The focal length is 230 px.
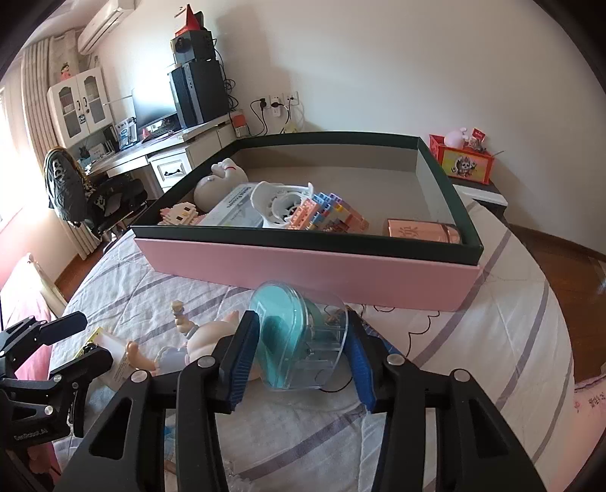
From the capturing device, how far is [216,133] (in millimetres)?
1051

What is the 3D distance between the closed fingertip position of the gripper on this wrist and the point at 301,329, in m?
0.035

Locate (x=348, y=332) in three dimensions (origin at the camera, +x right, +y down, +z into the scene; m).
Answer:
(0.022, 0.033, 0.101)

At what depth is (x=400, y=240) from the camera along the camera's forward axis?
4.59 inches

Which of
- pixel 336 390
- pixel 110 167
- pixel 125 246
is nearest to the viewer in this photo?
pixel 336 390

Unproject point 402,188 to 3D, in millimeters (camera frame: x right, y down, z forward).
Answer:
(130, -89, 264)

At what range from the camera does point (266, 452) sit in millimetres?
93

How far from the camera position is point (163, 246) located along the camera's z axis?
0.582 feet

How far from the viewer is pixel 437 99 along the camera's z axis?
84.5 centimetres

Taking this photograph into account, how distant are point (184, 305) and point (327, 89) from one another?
50.85 inches

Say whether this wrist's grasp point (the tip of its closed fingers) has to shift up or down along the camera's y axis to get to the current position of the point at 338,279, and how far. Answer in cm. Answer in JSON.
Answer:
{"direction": "up", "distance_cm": 2.3}

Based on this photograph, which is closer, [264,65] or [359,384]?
[359,384]

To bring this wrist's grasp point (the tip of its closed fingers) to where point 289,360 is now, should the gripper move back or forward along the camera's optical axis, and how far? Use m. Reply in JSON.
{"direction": "back", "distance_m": 0.035}

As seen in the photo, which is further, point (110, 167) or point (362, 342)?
point (110, 167)

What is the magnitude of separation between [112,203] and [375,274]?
1.897 m

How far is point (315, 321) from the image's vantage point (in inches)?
3.89

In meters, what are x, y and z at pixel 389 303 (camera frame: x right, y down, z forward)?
(0.062, 0.030, 0.149)

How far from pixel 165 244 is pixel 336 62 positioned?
4.176 ft

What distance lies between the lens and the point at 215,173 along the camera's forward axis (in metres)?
0.255

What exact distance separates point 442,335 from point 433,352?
15mm

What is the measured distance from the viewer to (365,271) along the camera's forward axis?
0.135 metres

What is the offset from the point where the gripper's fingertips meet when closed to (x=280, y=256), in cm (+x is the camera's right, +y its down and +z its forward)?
(-1.2, -3.8, 1.7)

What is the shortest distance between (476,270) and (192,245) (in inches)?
7.69

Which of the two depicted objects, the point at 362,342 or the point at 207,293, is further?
the point at 207,293

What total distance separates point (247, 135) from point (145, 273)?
128.5 centimetres

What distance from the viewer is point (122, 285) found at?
0.658ft

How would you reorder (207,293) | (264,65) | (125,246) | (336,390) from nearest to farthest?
(336,390) → (207,293) → (125,246) → (264,65)
